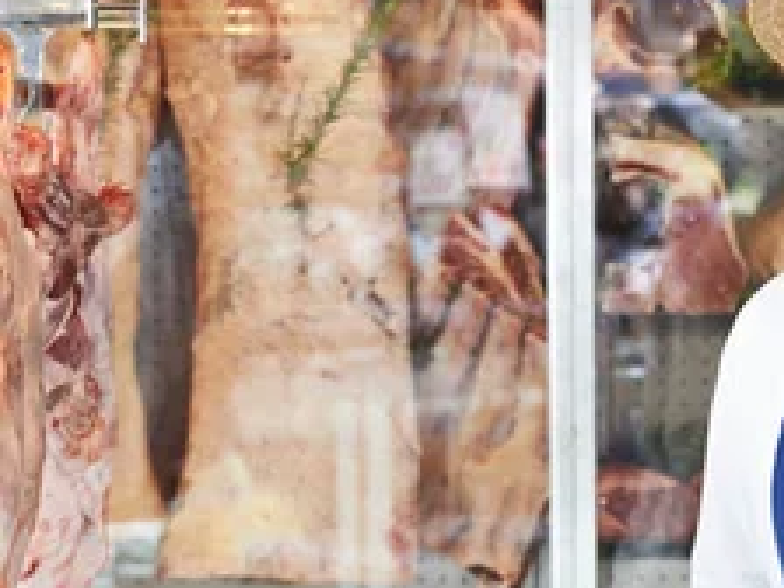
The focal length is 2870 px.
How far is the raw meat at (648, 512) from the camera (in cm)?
539.8
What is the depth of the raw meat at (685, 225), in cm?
533.6
